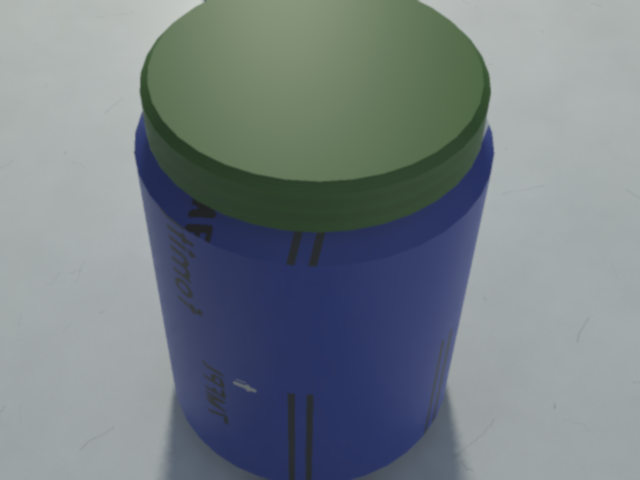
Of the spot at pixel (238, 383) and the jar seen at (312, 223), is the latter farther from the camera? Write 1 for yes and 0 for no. 0
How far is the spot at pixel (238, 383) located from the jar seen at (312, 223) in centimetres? 6.3 centimetres
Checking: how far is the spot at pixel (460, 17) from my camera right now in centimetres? 44.5 centimetres
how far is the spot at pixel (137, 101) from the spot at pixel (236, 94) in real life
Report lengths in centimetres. 20.4 centimetres
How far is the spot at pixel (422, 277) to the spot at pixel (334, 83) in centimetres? 4.9 centimetres
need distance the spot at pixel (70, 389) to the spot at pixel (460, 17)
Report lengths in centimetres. 26.5 centimetres
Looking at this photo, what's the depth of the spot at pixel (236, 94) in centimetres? 20.4 centimetres
